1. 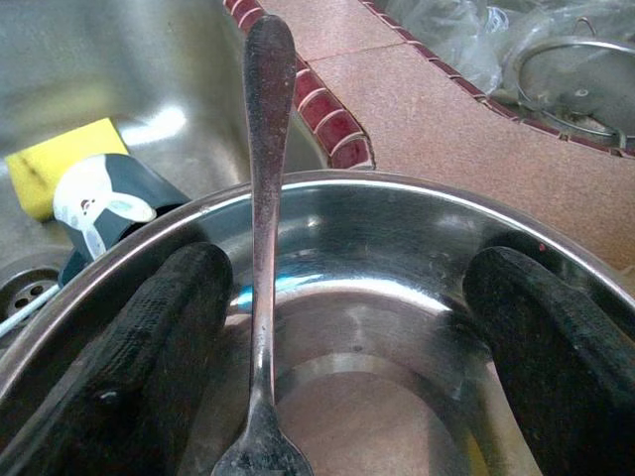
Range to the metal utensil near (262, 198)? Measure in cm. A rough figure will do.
10 cm
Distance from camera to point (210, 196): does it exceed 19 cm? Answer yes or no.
no
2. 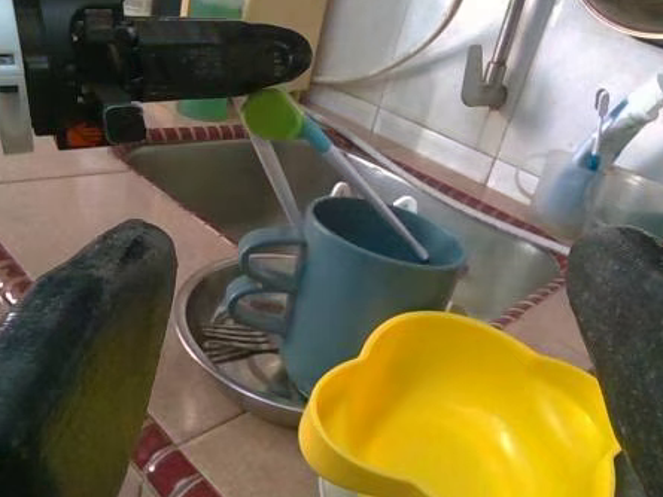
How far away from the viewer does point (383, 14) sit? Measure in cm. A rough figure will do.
81 cm
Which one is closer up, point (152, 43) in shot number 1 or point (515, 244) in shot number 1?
point (515, 244) in shot number 1
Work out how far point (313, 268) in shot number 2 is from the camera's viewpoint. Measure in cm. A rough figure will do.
29 cm
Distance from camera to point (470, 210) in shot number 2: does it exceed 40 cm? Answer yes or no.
yes
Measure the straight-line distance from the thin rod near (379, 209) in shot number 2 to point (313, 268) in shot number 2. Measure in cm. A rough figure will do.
6 cm
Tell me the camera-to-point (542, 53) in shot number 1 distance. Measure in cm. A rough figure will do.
45 cm
